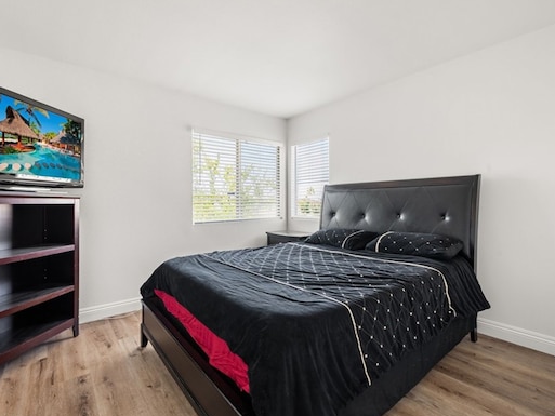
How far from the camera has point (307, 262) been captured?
2.18 metres

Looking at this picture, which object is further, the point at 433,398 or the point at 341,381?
the point at 433,398

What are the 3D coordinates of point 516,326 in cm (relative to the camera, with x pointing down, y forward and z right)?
(96, 244, 191)

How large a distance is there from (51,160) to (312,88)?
264cm

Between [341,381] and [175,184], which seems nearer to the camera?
[341,381]

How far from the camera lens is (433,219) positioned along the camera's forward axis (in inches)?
107

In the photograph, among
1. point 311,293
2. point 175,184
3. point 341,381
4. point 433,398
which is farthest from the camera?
point 175,184

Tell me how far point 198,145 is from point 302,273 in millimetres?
2306

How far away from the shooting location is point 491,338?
2.54 m

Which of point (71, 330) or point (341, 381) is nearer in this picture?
point (341, 381)

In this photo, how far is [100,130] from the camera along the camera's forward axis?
270cm

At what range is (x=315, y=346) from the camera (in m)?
1.10

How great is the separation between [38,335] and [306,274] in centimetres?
199

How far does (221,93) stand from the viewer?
3.30 m

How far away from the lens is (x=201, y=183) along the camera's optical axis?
3490 millimetres

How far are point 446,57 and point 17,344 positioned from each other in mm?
4105

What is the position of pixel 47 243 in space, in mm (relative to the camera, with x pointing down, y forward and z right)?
(303, 2299, -1962)

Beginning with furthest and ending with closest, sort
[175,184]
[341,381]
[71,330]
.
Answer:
1. [175,184]
2. [71,330]
3. [341,381]

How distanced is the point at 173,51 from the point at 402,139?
2.41 m

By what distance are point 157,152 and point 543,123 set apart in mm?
3455

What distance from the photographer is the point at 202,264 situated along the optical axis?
2031 mm

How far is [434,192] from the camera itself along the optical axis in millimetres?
2734

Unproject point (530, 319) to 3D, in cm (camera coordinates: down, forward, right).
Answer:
(87, 238, 197)
